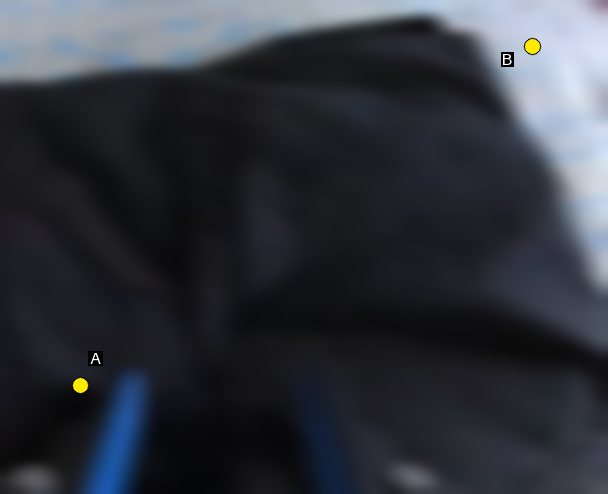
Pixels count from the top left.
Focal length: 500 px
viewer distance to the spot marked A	0.13 meters.
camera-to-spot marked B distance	0.35 meters.
